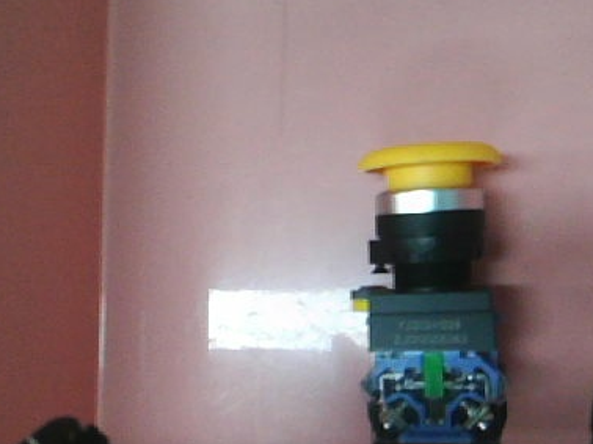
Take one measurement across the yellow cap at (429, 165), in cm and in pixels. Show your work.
True size ≈ 3.5 cm
Edge pixels: (363, 169), (499, 162)
Size in pixels = √((499 - 363)² + (169 - 162)²) = 136 px
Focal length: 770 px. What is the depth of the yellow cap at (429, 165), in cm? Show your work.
Depth = focal length × true size / size in pixels = 770 × 3.5 / 136 = 19.8 cm
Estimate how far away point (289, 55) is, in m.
0.241
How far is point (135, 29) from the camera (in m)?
0.251
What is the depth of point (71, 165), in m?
0.232
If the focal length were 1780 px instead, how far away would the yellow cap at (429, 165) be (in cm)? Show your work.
Depth = focal length × true size / size in pixels = 1780 × 3.5 / 136 = 45.8 cm
